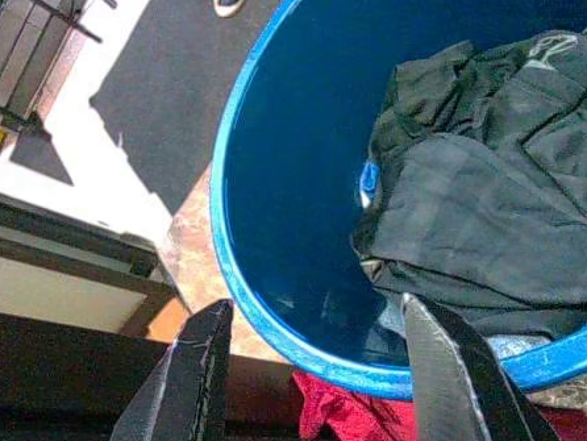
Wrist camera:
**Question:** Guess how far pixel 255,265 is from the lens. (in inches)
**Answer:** I'd estimate 13.4 in.

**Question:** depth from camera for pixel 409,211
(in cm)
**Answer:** It's roughly 37.7 cm from the lens.

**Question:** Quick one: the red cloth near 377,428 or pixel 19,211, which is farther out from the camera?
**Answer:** The more distant is pixel 19,211.

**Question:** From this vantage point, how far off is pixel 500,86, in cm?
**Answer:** 40.2 cm or so.

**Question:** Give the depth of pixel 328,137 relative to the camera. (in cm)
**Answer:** It's roughly 43.5 cm from the lens.

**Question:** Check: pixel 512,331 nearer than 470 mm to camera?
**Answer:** Yes.

